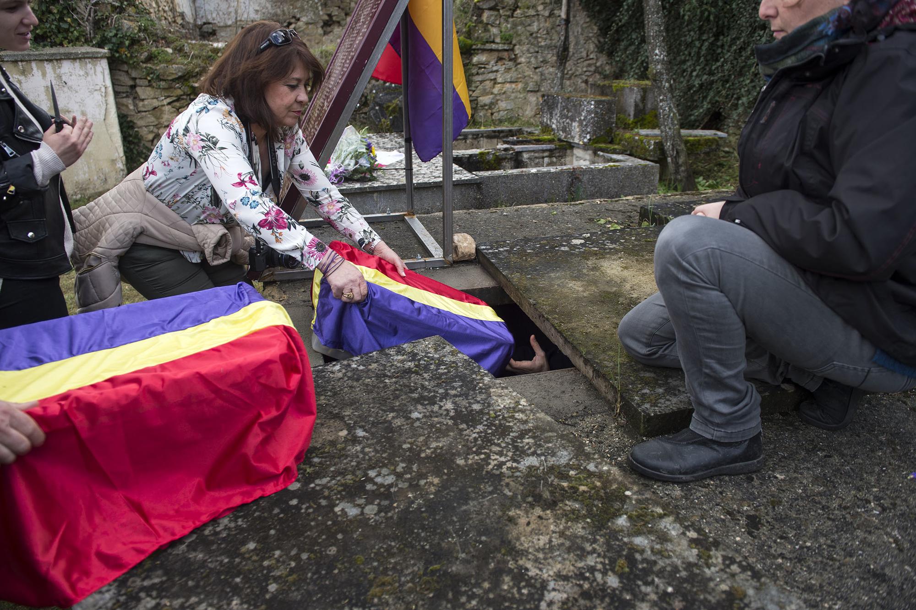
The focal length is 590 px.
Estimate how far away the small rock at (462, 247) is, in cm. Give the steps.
Edge pixels: (463, 232), (463, 260)
Actual size ~ 15.4 cm
Size in pixels = 260 - 232 = 28 px
Distance = focal length * actual size / size in pixels = 590 * 15.4 / 28 = 324.5 cm
